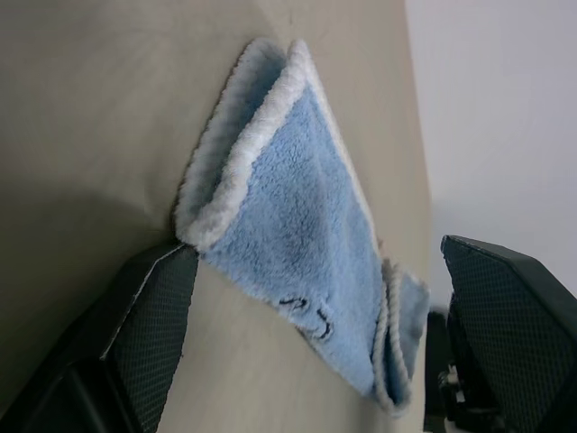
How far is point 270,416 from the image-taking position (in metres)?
0.139

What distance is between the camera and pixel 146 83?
8.5 centimetres

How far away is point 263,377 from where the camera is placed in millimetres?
136

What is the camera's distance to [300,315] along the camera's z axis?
0.455 ft

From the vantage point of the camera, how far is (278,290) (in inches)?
4.82

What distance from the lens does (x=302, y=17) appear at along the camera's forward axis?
178 mm

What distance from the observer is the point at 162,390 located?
74 millimetres

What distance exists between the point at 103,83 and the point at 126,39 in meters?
0.013

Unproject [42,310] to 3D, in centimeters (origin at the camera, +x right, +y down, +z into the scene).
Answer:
(-4.6, 1.7, 6.5)

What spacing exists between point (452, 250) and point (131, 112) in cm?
9.0

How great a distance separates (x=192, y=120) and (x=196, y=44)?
0.022 meters

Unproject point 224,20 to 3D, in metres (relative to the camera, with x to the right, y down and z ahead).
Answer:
(-0.020, -0.063, 0.111)

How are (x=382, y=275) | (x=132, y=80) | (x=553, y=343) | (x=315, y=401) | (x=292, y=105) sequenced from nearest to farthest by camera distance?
(x=553, y=343) → (x=132, y=80) → (x=292, y=105) → (x=315, y=401) → (x=382, y=275)

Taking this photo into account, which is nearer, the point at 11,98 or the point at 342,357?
the point at 11,98

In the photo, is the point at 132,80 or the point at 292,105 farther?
the point at 292,105

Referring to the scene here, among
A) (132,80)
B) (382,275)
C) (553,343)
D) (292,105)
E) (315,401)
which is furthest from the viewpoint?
(382,275)

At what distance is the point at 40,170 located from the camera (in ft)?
0.214

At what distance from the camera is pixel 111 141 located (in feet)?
0.255

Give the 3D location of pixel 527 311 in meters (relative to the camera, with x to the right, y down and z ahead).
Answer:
(0.045, 0.018, 0.065)

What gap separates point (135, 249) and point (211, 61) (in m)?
0.059

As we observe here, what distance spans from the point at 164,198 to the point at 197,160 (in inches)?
0.60

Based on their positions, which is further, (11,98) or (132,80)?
(132,80)

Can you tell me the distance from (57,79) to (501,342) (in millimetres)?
103
